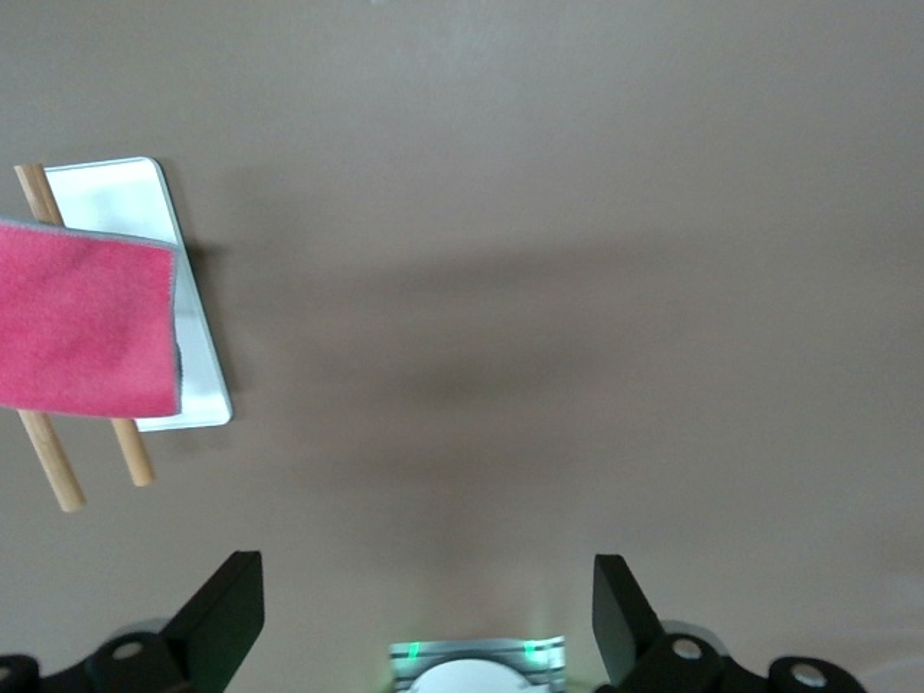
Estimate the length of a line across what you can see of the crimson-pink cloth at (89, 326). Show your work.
True size ≈ 12.5 cm
Edges: (89, 233), (89, 415)
Apparent size = 415 - 233 = 182 px
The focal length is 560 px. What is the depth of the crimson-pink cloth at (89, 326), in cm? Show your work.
Distance = focal length · true size / apparent size = 560 · 12.5 / 182 = 38.5 cm
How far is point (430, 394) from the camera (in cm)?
51.4
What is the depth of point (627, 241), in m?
0.461
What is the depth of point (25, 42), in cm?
42.4
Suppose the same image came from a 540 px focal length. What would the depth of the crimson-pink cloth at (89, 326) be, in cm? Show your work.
Distance = focal length · true size / apparent size = 540 · 12.5 / 182 = 37.1 cm
